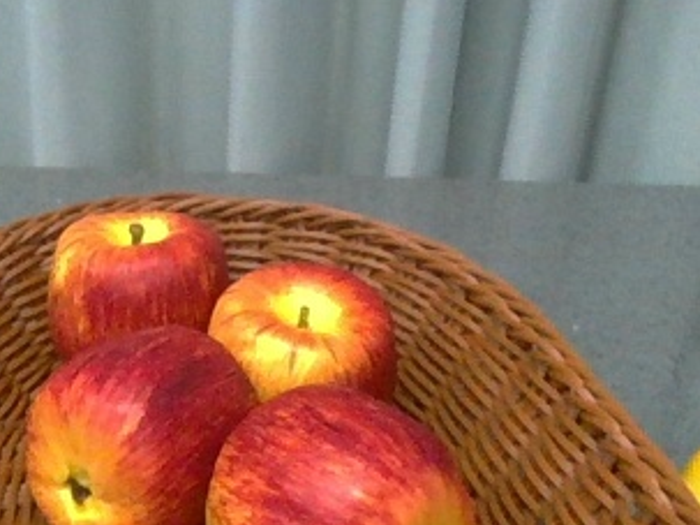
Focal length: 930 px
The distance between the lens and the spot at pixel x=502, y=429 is 31.8 cm.
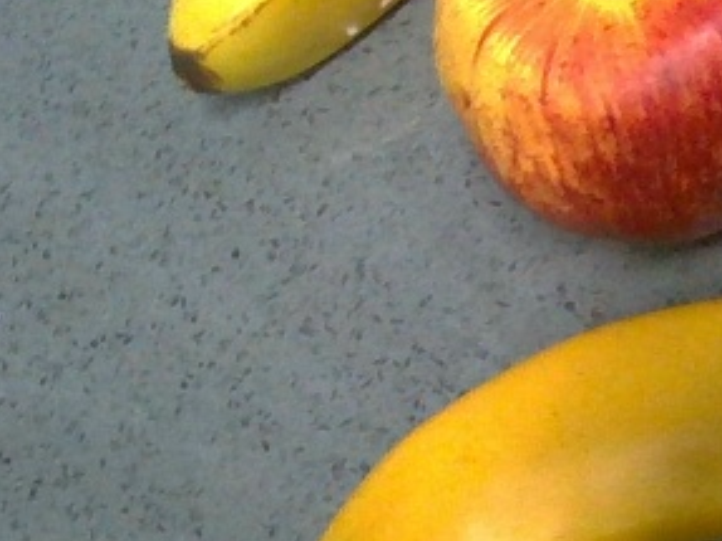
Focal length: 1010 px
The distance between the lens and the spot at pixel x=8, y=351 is 25.1 cm.
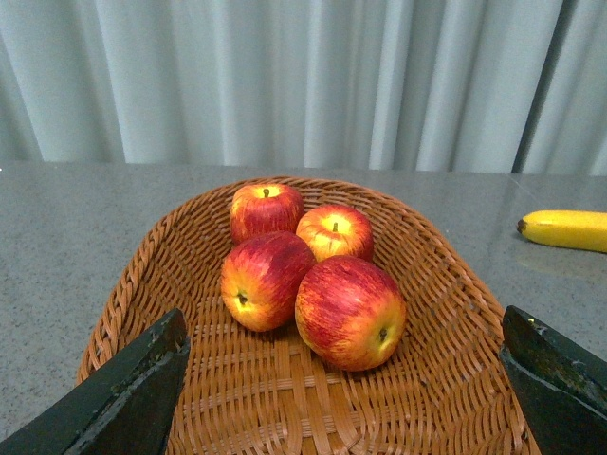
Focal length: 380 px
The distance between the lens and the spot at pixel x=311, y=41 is 54.3 cm.
